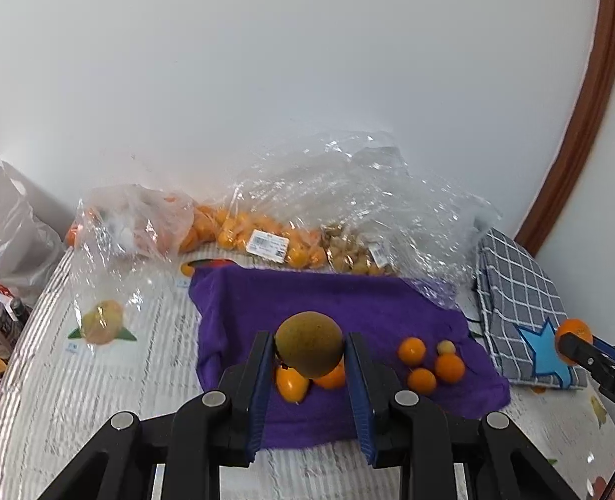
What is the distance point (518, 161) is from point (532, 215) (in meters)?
0.165

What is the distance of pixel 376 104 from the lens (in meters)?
0.452

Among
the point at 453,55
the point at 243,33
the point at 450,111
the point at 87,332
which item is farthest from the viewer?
the point at 450,111

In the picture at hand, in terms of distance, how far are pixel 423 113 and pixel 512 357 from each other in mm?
420

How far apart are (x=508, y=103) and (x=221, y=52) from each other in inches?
20.64

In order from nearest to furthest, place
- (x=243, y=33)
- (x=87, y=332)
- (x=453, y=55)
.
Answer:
(x=87, y=332), (x=243, y=33), (x=453, y=55)

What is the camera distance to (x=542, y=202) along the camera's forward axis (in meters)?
0.587

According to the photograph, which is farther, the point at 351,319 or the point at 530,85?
the point at 530,85

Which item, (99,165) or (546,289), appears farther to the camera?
(546,289)

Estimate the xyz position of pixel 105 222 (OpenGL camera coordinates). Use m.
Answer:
(-0.264, 0.038, -0.339)

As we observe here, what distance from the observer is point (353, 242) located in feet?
1.562

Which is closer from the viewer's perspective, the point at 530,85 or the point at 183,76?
the point at 183,76

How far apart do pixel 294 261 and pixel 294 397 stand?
8.59 inches

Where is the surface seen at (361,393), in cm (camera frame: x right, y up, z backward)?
(1.6, -4.2, -8.3)

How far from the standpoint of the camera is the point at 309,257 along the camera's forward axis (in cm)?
45.9

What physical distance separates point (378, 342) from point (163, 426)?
1.093 ft

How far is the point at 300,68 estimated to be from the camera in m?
0.402

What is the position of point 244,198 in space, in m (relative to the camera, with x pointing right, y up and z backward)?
(-0.098, 0.079, -0.465)

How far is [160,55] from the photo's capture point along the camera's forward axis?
0.350 m

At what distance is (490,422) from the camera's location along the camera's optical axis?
62mm

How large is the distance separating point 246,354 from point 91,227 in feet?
0.838

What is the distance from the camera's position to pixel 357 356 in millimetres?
100

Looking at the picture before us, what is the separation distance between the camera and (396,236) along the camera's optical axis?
46.3 centimetres
